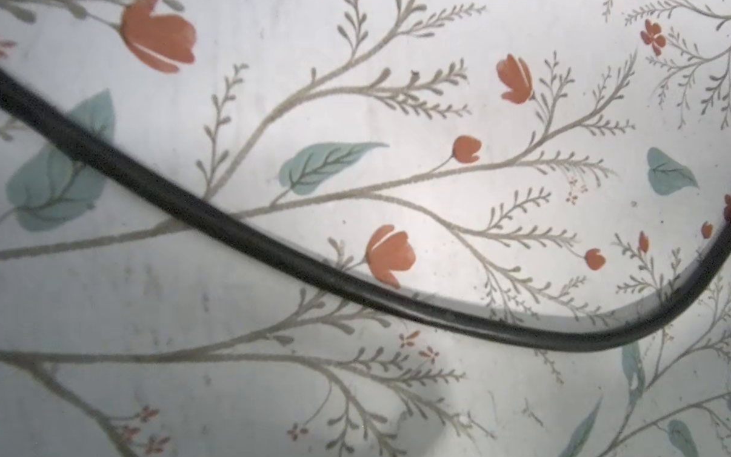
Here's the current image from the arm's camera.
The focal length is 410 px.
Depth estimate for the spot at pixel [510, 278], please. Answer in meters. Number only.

0.128

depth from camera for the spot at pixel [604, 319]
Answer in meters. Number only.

0.139

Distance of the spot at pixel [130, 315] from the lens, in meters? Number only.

0.091

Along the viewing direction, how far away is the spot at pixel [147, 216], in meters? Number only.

0.096

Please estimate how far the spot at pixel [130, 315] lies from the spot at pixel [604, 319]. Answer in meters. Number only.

0.146

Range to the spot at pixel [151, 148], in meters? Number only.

0.100

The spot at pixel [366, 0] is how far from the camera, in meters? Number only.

0.127

